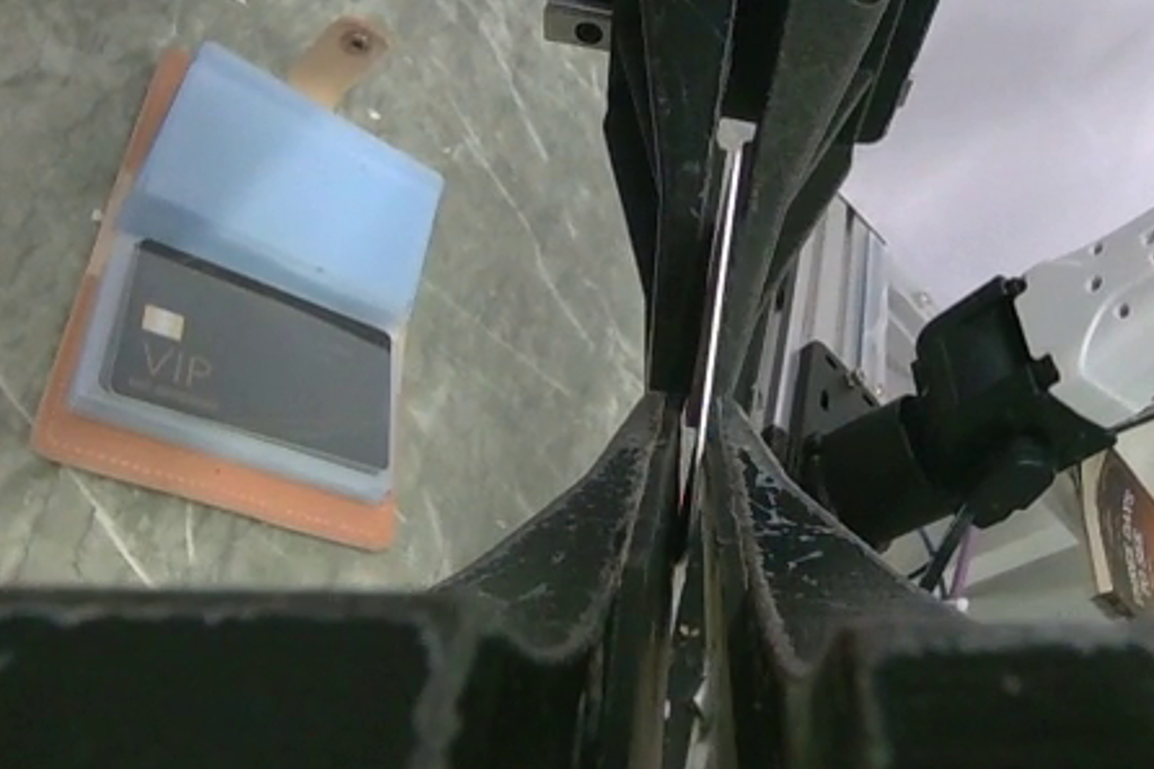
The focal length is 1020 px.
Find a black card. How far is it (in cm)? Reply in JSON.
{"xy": [216, 345], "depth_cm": 29.3}
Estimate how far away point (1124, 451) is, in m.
1.011
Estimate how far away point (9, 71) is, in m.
0.302
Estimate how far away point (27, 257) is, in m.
0.278
